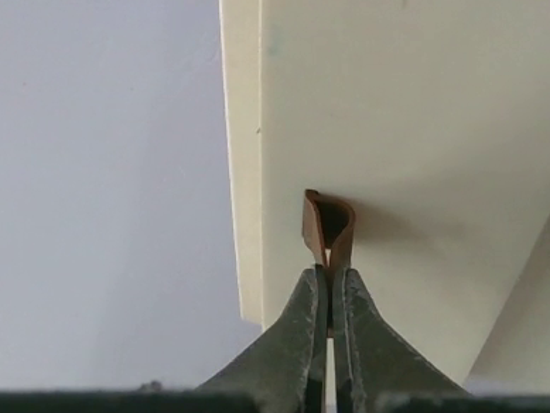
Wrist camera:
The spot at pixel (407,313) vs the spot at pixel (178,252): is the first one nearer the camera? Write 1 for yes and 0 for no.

1

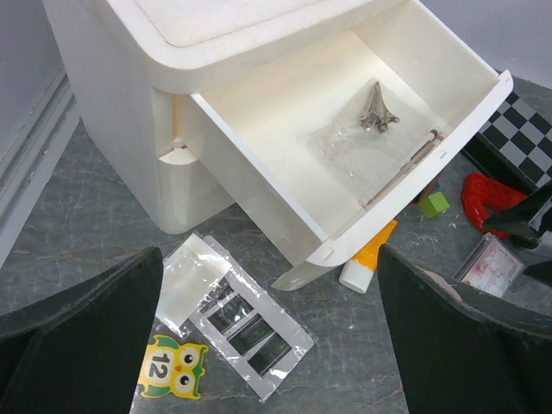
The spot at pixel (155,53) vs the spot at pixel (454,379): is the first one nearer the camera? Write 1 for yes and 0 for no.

0

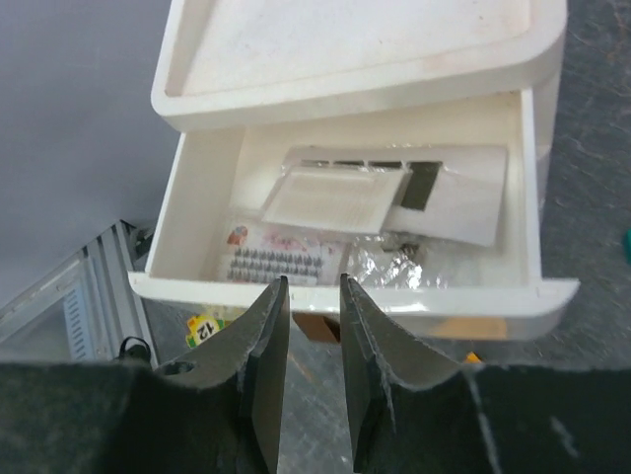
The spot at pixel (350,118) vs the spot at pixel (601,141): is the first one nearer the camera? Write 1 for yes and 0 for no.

1

